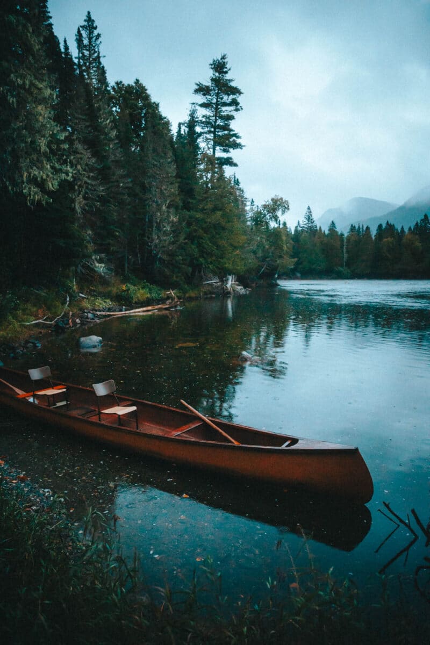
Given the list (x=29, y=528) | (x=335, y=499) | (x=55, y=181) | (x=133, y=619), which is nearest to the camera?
(x=133, y=619)

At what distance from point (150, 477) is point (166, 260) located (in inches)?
1314

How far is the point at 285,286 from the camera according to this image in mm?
75625

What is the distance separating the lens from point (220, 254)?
47.4 meters

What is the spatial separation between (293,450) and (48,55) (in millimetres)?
38755

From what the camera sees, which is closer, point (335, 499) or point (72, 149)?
point (335, 499)

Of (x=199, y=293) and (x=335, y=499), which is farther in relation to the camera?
(x=199, y=293)

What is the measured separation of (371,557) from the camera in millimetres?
5227

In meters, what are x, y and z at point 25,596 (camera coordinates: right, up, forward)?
(-1.86, -2.69, 3.51)

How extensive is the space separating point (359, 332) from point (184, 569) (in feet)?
70.0

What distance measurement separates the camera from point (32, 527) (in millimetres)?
4656

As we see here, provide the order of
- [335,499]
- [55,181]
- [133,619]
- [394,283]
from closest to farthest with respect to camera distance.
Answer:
1. [133,619]
2. [335,499]
3. [55,181]
4. [394,283]

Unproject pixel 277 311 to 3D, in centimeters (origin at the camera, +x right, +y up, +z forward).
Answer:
(601, 106, 3431)

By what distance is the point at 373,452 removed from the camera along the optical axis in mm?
8250

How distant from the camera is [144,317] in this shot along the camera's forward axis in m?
29.3

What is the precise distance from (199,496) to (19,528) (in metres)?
3.01

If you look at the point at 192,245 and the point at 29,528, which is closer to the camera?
the point at 29,528

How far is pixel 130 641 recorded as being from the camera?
125 inches

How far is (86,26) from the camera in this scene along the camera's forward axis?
43.9 m

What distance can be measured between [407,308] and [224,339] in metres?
22.2

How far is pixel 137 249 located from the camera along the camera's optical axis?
3703cm

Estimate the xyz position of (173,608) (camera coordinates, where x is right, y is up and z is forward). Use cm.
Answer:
(-46, -318, 398)

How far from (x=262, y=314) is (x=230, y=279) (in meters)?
23.2
